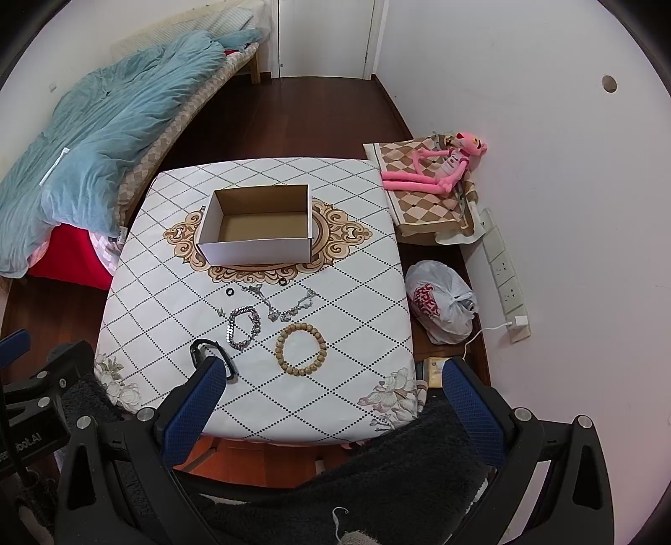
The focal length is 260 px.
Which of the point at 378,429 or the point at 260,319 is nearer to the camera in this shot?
the point at 378,429

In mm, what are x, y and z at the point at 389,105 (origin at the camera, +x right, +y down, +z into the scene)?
(419, -1366, 1585)

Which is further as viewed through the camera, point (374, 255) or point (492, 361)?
point (492, 361)

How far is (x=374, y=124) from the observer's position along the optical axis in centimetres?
146.2

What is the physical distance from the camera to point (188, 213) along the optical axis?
470mm

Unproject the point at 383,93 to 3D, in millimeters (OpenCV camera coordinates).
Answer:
(409, -1570, 1669)

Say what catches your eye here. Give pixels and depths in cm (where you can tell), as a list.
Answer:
- wooden bead bracelet (300, 350)
- patterned table (357, 302): 41.0 cm
- thin silver chain (286, 316)
- silver chain bracelet (242, 328)
- black wristband (201, 350)
- pink plush toy (440, 166)

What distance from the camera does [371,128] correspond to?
143.2 centimetres

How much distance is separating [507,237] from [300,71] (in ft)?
7.70

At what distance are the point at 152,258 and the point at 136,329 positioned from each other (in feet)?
0.48

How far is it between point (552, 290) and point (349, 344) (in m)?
0.54

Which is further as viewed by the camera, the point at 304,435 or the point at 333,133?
the point at 333,133

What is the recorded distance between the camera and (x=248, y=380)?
0.34 meters

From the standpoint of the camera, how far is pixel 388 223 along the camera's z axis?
19.19 inches

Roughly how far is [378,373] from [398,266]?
0.19 m

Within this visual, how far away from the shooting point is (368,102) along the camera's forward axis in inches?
64.19

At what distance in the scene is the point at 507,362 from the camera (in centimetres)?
63.7

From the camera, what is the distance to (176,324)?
0.37 meters
